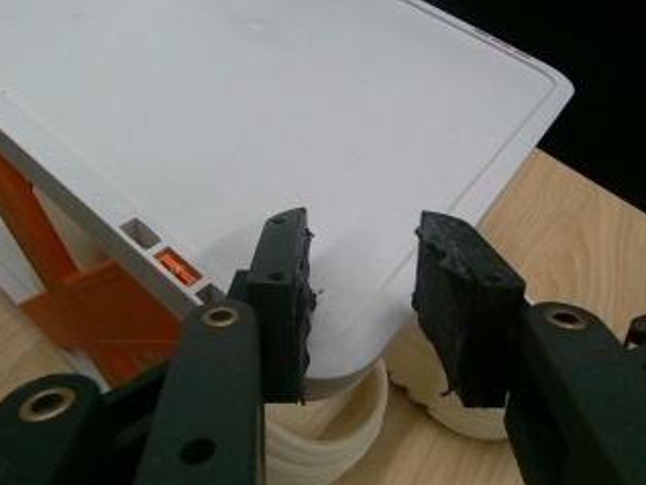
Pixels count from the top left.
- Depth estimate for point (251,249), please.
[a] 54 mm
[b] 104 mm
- b
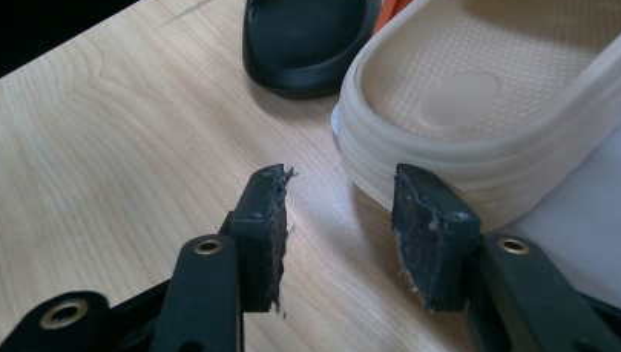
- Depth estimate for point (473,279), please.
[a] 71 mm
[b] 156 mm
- a
